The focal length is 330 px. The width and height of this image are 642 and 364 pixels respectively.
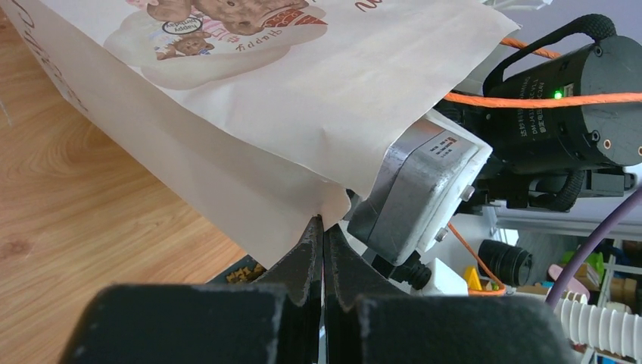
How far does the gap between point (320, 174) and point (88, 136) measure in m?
0.257

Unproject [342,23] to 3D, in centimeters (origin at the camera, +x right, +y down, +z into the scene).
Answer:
(0.8, -8.5, 17.2)

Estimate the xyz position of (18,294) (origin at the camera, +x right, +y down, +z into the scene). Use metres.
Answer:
(-0.237, 0.084, 0.249)

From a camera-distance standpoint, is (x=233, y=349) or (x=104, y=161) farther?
(x=104, y=161)

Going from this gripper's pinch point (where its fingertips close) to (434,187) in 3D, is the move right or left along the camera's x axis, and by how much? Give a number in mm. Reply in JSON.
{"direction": "right", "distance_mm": 34}

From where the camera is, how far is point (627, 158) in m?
0.138

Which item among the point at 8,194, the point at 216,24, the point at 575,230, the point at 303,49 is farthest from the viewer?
the point at 575,230

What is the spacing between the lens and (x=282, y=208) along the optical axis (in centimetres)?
15.7

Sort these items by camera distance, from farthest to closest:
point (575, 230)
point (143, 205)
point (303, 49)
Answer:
point (575, 230)
point (143, 205)
point (303, 49)

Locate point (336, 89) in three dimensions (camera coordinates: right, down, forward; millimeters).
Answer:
(4, -39, 134)

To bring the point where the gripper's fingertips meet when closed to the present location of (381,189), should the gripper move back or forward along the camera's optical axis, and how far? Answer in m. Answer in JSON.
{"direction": "back", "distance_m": 0.041}

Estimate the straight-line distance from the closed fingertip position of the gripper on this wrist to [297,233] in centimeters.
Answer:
1.6

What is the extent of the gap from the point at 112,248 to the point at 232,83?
0.234m

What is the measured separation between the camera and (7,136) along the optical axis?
24.5 centimetres

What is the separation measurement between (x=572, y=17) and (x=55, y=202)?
2.634 feet

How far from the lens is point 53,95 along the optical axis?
0.263 meters

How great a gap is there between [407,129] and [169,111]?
0.119m

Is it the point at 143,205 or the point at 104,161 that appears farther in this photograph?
the point at 143,205

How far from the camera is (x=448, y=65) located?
14.5cm

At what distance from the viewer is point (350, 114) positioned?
0.124 m

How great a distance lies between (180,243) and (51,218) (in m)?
0.106

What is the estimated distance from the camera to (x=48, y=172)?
260mm

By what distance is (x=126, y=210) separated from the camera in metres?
0.297

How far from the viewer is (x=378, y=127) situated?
118 mm

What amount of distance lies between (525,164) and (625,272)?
16.200ft

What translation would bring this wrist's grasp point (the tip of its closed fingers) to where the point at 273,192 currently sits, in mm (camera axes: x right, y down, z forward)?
(-24, -14, 5)

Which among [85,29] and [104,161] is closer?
[85,29]
